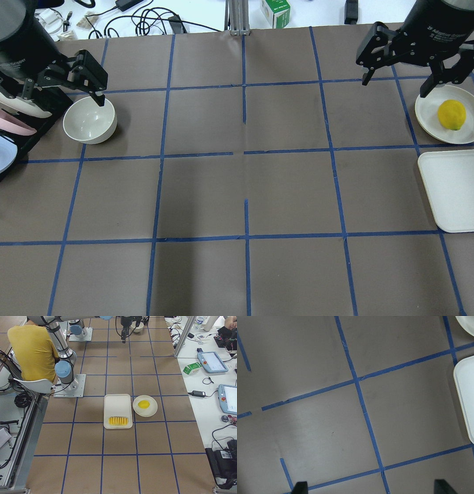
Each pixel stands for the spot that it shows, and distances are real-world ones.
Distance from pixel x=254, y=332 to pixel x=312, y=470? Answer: around 36.9 centimetres
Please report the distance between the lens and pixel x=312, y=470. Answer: around 54.0 centimetres
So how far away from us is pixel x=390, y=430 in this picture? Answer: around 51.9 centimetres
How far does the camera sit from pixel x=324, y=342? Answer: around 49.5 centimetres
